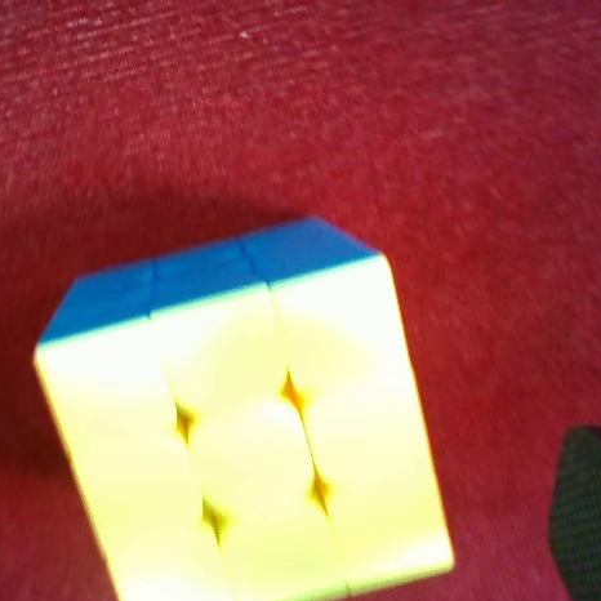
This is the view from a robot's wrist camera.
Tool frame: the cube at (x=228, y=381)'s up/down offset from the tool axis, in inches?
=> The up/down move of the end effector in its own frame that lines it up with the cube at (x=228, y=381) is 0.6 inches up.
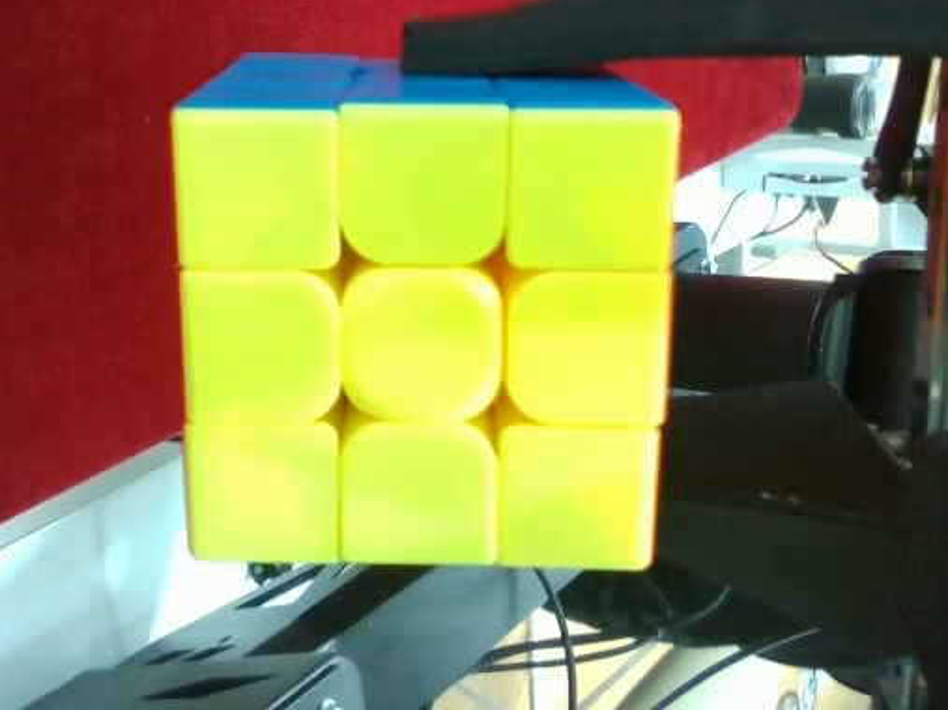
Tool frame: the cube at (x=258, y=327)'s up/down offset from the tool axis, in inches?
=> The up/down move of the end effector in its own frame that lines it up with the cube at (x=258, y=327) is 0.9 inches up.
